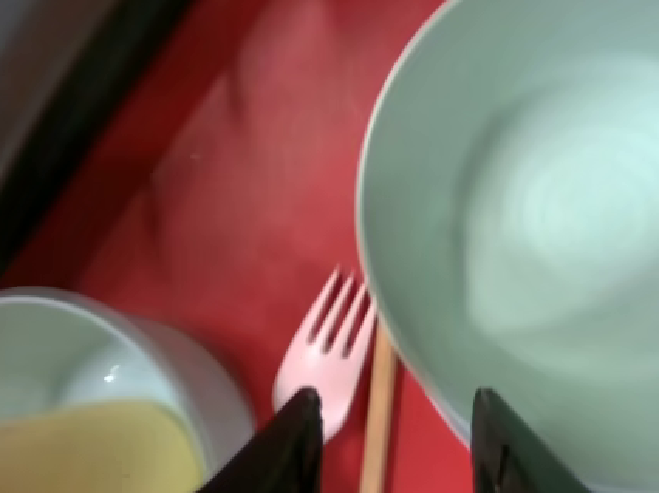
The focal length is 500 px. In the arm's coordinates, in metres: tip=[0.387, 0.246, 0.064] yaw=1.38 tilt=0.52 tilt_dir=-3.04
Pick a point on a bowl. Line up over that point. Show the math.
Bowl: pixel (31, 353)
Where the gripper would land: (425, 359)
Offset right in the image: about -0.131 m
Offset up in the image: about -0.003 m
Image right, in the arm's axes = (cos(yaw), sin(yaw)) = (cos(1.38), sin(1.38)) = (0.190, 0.982)
Image up, in the arm's axes = (-sin(yaw), cos(yaw)) = (-0.982, 0.190)
Move = offset right * image right + offset up * image up = -0.131 * (0.190, 0.982) + (-0.003) * (-0.982, 0.190) = (-0.022, -0.129) m
Target = tip + move = (0.387, 0.246) + (-0.022, -0.129) = (0.365, 0.117) m
Distance to move = sqrt((-0.022)^2 + (-0.129)^2) = 0.131 m
Lined up before moving (within 0.02 m)? 0.131 >= 0.02, so no
